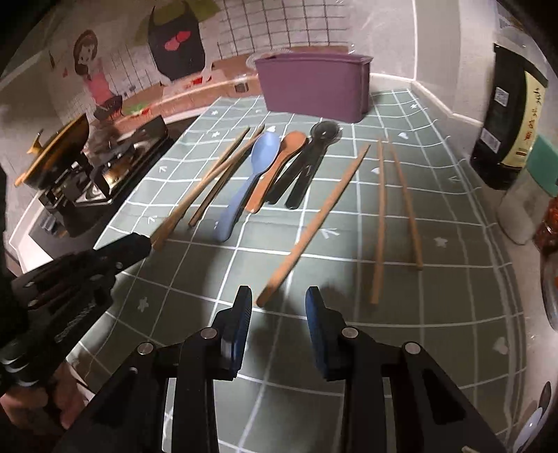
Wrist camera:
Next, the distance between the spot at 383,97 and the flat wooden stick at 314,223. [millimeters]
356 millimeters
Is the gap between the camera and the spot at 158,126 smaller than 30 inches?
yes
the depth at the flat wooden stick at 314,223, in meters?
0.177 meters
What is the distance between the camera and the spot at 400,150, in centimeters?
22.9 centimeters
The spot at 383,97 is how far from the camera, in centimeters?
32.4 centimeters
